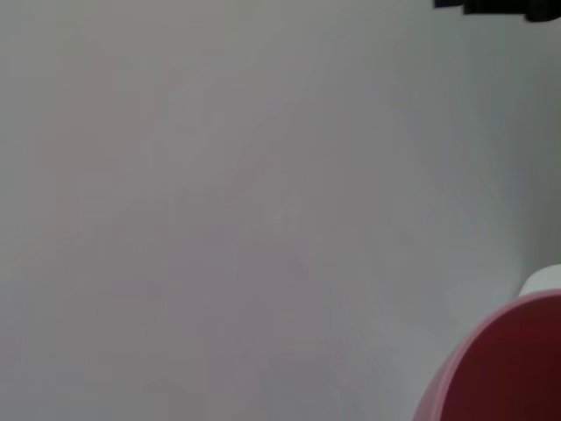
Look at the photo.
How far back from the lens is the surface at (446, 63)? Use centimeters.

66.6 centimeters

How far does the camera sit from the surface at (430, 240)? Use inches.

21.9 inches

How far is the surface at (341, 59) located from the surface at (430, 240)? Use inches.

8.2 inches

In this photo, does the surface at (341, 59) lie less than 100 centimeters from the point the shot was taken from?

yes

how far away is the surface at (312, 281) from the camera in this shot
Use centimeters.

44.6 centimeters

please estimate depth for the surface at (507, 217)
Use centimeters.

66.0 centimeters

